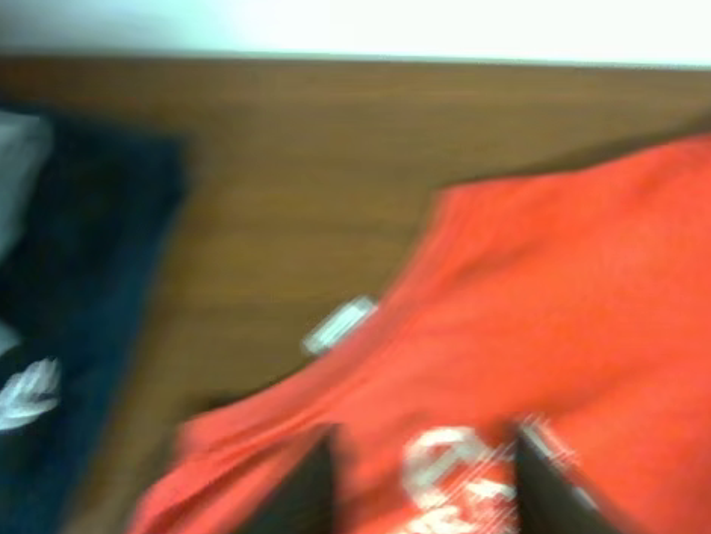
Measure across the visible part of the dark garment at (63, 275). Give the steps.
Physical size ≈ 18.5 cm
Endpoints: (63, 115), (63, 515)
Size in the image = 515 − 115 = 400 px
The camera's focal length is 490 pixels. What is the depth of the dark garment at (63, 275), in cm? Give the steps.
Depth = focal length × physical size / size in the image = 490 × 18.5 / 400 = 22.7 cm
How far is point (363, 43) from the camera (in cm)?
29.0
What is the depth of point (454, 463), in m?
0.25
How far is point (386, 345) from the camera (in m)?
0.26
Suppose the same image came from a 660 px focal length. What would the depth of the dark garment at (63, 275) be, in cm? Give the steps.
Depth = focal length × physical size / size in the image = 660 × 18.5 / 400 = 30.5 cm
